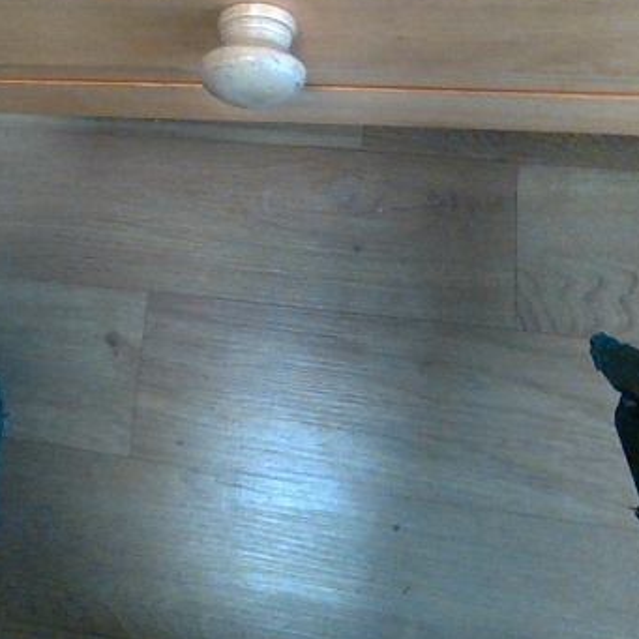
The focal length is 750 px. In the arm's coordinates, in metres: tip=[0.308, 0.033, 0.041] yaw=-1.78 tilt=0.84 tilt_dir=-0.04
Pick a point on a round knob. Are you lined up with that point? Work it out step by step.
Round knob: pixel (252, 57)
Where the gripper would land, going straight down: (354, 440)
Gap right in the picture ≈ -0.013 m
Gap up in the picture ≈ 0.074 m
Picture right, in the arm's axes = (cos(yaw), sin(yaw)) = (cos(-1.78), sin(-1.78)) = (-0.208, -0.978)
Picture up, in the arm's axes = (-sin(yaw), cos(yaw)) = (0.978, -0.208)
Move = gap right × picture right + gap up × picture up = -0.013 × (-0.208, -0.978) + 0.074 × (0.978, -0.208) = (0.075, -0.003) m
Target = tip + move = (0.308, 0.033) + (0.075, -0.003) = (0.383, 0.030) m
Distance to move = √(0.075² + (-0.003)²) = 0.075 m
Lined up (within 0.02 m)? 0.075 ≥ 0.02, so no
